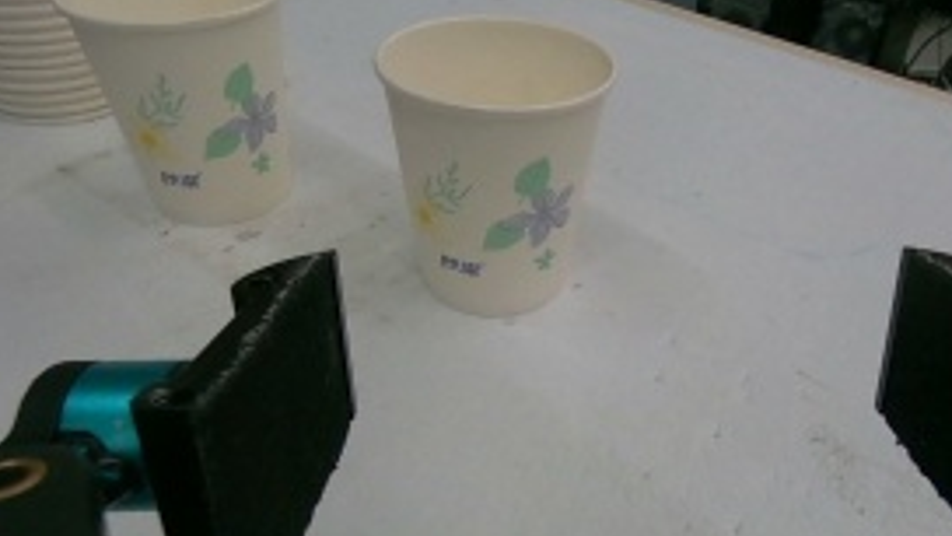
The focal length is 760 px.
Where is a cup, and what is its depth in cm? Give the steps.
Location: (498, 85)
Edges: (495, 19), (495, 313)
Size in the image = 313 - 19 = 294 px
Real size ≈ 9.9 cm
Distance from the camera = focal length × real size / size in the image = 760 × 9.9 / 294 = 25.6 cm
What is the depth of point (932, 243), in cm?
31.5
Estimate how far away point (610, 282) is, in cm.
28.2
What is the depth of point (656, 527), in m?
0.203
